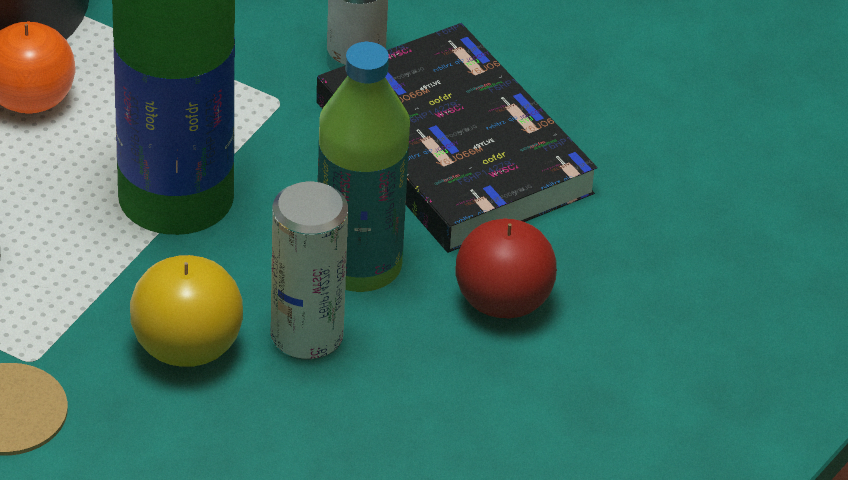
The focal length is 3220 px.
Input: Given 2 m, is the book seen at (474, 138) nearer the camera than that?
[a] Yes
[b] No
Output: b
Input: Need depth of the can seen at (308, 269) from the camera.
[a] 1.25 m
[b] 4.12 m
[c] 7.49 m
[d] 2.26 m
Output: d
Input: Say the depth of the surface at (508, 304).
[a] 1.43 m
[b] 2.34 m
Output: b
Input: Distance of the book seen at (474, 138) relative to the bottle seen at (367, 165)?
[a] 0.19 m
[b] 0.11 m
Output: a
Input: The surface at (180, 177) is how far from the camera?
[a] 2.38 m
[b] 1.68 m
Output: a
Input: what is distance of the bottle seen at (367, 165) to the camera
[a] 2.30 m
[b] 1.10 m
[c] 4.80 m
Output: a
